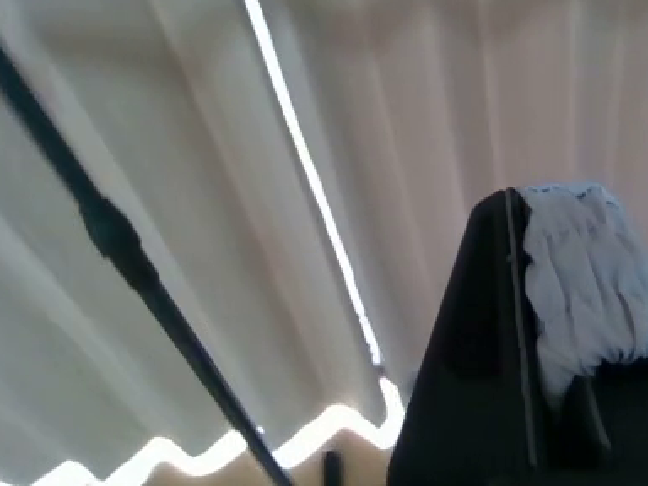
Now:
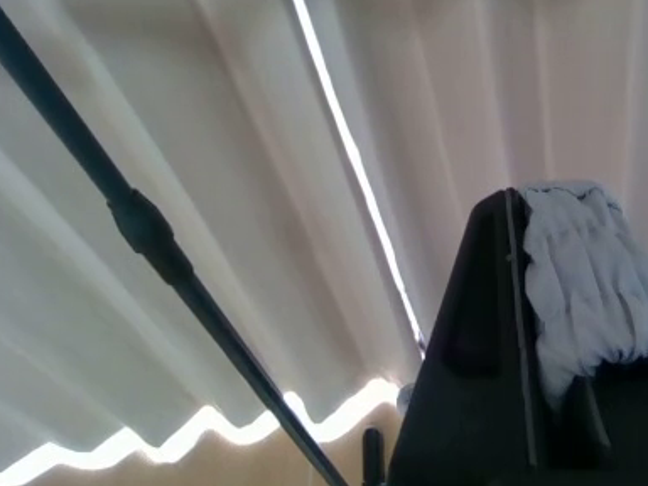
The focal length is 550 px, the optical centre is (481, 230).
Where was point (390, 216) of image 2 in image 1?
[348, 235]
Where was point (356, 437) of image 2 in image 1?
[317, 463]
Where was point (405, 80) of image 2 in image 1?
[362, 104]
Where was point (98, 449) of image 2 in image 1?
[38, 483]
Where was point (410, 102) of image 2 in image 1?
[367, 125]
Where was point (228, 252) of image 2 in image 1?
[187, 271]
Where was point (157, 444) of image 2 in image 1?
[104, 477]
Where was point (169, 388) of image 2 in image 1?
[120, 419]
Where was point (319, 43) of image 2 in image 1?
[281, 69]
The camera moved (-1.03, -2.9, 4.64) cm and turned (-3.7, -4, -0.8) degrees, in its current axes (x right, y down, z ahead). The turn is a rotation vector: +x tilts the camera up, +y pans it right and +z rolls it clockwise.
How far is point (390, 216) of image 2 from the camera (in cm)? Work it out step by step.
Match in image 1: (348, 235)
Lens distortion: small
With the camera's turn undone = (348, 235) rotated by (3.7, 4, 0.8) degrees = (388, 198)
Disparity in y = 198 − 216 = -18 px
Pixels from centre = 198 − 230 = -32 px
Depth = (focal length × move down − pixels from centre × move ahead) / disparity = (550 × (-2.9) − (-32) × 4.64) / (-18) = (-1595 − (-148.48)) / (-18) = -1446.52 / (-18) = 80.4 cm
